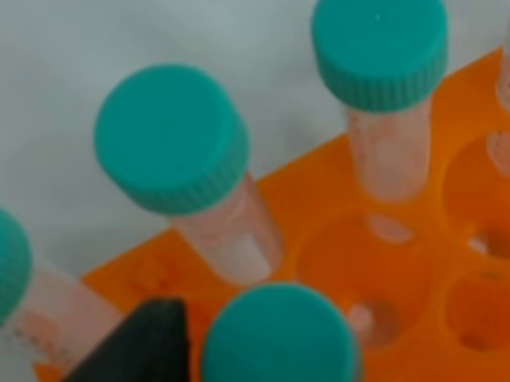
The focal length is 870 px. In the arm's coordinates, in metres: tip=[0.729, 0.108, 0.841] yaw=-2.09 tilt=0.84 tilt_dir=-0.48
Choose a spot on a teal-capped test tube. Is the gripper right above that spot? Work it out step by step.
Teal-capped test tube: pixel (276, 362)
Going straight down, the gripper lands at: (366, 357)
Gap right in the picture: about -0.011 m
Gap up in the picture: about -0.005 m
Picture right, in the arm's axes = (cos(yaw), sin(yaw)) = (cos(-2.09), sin(-2.09)) = (-0.496, -0.868)
Picture up, in the arm's axes = (-sin(yaw), cos(yaw)) = (0.868, -0.496)
Move = gap right * picture right + gap up * picture up = -0.011 * (-0.496, -0.868) + (-0.005) * (0.868, -0.496) = (0.001, 0.012) m
Target = tip + move = (0.729, 0.108) + (0.001, 0.012) = (0.730, 0.120) m
Length of the move = sqrt(0.001^2 + 0.012^2) = 0.012 m
Lined up (within 0.02 m)? 0.012 < 0.02, so yes
